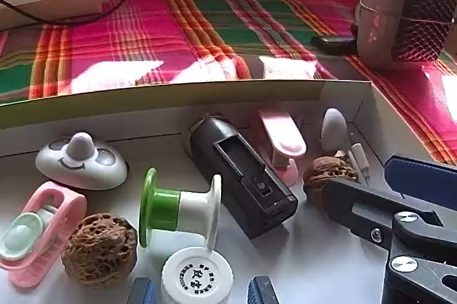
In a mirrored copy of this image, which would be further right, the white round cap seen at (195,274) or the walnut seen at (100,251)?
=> the walnut
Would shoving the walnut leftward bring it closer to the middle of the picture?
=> no
